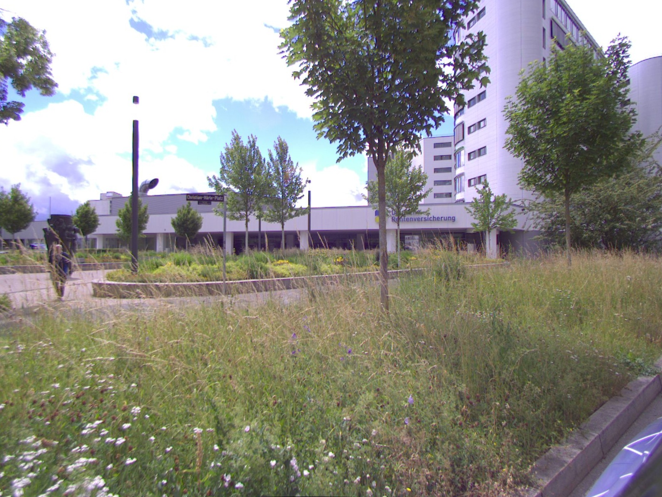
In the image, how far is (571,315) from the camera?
665 cm

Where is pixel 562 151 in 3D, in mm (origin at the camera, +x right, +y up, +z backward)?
(6052, 2453, -11113)

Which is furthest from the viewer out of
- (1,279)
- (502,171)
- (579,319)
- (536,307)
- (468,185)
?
(468,185)

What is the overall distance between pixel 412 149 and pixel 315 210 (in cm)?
3973

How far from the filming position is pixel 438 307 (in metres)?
7.15

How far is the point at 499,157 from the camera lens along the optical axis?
47845 mm

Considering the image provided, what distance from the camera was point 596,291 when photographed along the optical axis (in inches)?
301

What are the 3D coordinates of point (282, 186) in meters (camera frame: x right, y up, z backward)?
(-2.67, 3.28, -22.52)

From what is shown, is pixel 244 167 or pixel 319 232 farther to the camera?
pixel 319 232

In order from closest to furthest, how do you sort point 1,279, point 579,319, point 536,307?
point 579,319 < point 536,307 < point 1,279

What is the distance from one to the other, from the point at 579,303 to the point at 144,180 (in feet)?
220

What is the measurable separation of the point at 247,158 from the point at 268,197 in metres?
2.77

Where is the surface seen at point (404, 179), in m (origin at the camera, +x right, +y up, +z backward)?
(3.59, 3.30, -20.52)

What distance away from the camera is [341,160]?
6.34 meters

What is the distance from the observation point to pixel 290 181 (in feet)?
74.8

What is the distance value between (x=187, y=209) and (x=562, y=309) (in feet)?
130

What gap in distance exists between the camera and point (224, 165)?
69.7ft

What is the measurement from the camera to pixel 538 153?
12.3 meters

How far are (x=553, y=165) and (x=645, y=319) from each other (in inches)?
264

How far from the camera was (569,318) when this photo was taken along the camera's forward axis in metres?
6.47

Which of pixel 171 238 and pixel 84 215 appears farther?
pixel 171 238

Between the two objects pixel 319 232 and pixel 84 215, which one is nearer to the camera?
pixel 84 215

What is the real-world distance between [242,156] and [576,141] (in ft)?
45.0
